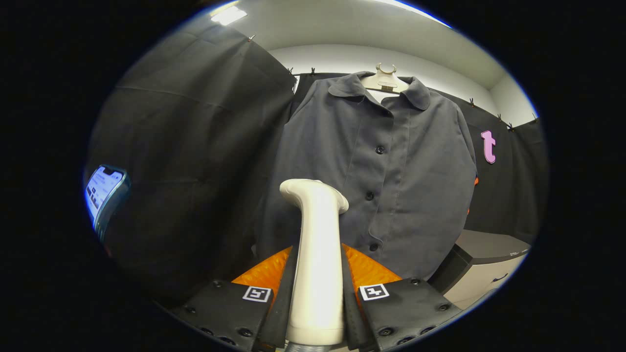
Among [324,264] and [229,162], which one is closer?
[324,264]

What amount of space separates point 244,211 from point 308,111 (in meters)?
0.755

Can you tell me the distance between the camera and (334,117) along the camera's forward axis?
32.7cm

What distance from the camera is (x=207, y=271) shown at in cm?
56.0

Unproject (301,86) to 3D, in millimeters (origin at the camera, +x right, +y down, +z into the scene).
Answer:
(-153, -1023, 1231)

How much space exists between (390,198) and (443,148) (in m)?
0.173

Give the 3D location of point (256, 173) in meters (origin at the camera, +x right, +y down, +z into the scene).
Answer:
(-0.376, -0.064, 0.921)

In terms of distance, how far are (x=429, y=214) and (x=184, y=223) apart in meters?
0.809

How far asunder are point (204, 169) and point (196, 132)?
187 mm

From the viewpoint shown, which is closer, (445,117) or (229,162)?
(445,117)

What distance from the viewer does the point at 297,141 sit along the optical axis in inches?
12.78

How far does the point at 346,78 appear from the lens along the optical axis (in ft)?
1.107

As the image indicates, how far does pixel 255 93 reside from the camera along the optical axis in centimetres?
79.1

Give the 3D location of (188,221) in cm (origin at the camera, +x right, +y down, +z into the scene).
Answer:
(-54.9, 18.8, 49.3)

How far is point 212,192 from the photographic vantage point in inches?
24.54

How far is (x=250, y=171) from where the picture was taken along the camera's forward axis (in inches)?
34.05

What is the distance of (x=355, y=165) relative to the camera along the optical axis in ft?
0.987

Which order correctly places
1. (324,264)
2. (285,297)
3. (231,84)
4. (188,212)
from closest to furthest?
(285,297) < (324,264) < (188,212) < (231,84)

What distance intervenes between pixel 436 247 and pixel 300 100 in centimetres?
143.4

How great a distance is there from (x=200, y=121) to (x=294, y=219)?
2.038 feet

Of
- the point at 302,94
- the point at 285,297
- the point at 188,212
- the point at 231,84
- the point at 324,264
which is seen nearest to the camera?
the point at 285,297

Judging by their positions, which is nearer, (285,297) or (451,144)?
(285,297)

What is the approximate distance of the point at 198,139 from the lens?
1.660ft
